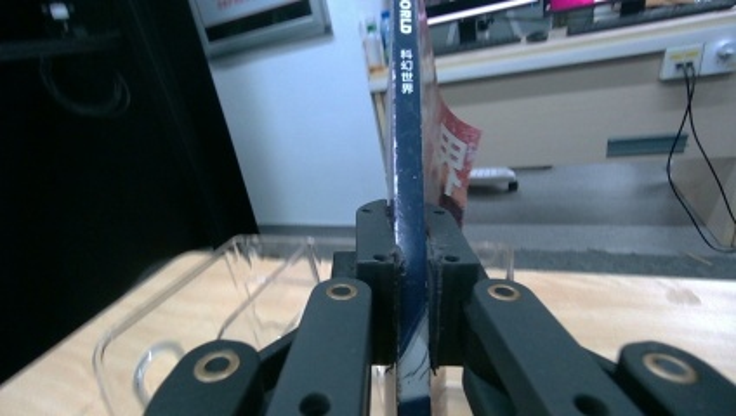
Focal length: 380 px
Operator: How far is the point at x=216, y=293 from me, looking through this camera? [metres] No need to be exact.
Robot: It's about 0.3 m away.
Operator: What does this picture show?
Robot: It shows a robotic gripper holding a thin magazine or book upright over a wooden table in a room with a desk behind.
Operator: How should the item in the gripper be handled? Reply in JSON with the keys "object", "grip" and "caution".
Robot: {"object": "thin magazine or book", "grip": "hold it firmly but gently between both fingers, keeping it upright", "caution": "avoid squeezing too hard or bending the loose cover and pages"}
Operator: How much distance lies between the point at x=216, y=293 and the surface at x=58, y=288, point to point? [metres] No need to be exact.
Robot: They're about 1.4 m apart.
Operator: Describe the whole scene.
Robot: A dark gripper holds a thin magazine or book upright by its spine, above a light wooden tabletop with a clear plastic holder on it. Behind it are a white wall or panel, a desk with electronic equipment, and a power outlet with black cables plugged in. A large black area fills the left side.
